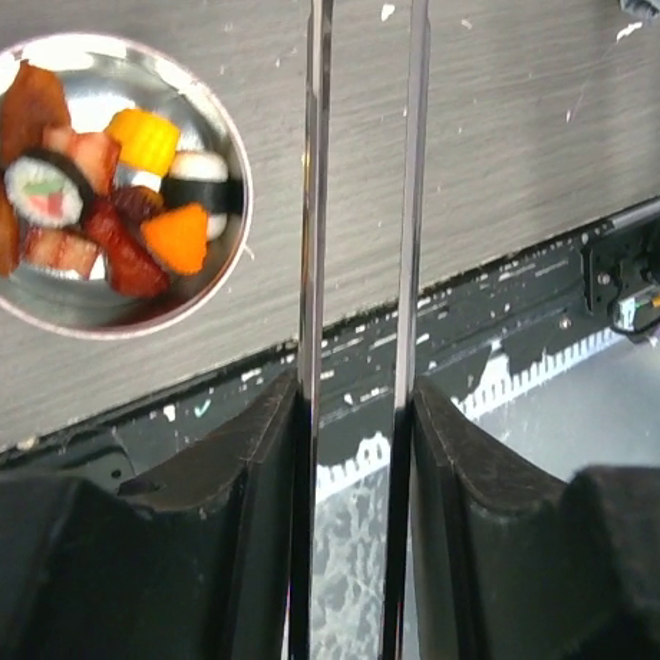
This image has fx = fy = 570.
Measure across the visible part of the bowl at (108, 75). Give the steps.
Physical size ≈ 13.8 cm
Edges: (91, 35), (91, 339)
Size in pixels = 339 − 35 = 304 px
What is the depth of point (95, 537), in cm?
3.8
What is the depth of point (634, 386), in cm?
61.5
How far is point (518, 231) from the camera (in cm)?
46.8
